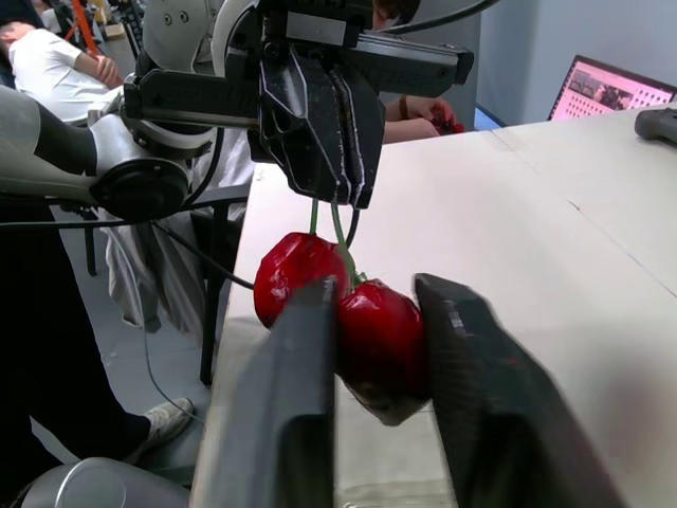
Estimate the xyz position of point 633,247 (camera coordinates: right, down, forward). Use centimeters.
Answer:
(27.9, -0.7, 38.9)

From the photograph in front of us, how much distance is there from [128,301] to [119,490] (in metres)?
0.864

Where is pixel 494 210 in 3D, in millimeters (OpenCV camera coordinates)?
(177, -51, 470)

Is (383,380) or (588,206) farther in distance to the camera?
(588,206)

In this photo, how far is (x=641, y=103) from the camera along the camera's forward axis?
2.650ft

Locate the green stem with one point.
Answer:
(339,230)

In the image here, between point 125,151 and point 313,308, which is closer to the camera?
point 313,308

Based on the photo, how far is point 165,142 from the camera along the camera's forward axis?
11.22 inches

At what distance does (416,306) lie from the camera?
0.300 ft

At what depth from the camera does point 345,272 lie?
113 millimetres

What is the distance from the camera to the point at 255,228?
20.10 inches

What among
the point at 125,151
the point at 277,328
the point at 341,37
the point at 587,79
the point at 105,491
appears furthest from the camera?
the point at 587,79

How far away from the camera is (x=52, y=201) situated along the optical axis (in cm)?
29.3

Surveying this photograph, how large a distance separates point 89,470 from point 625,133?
0.792m

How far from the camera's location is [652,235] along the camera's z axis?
39.9 cm

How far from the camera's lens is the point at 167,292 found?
45.11 inches

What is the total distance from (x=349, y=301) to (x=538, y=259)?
356 mm

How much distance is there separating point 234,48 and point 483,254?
0.323 meters
